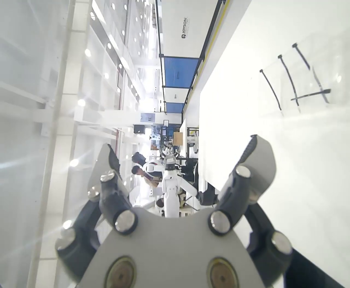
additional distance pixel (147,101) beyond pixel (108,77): 1.1 m
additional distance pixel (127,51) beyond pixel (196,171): 2.7 m
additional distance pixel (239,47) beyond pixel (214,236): 0.4 m
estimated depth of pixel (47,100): 3.3 m
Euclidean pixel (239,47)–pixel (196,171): 2.1 m
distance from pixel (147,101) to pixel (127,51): 2.1 m
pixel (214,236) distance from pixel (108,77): 5.9 m
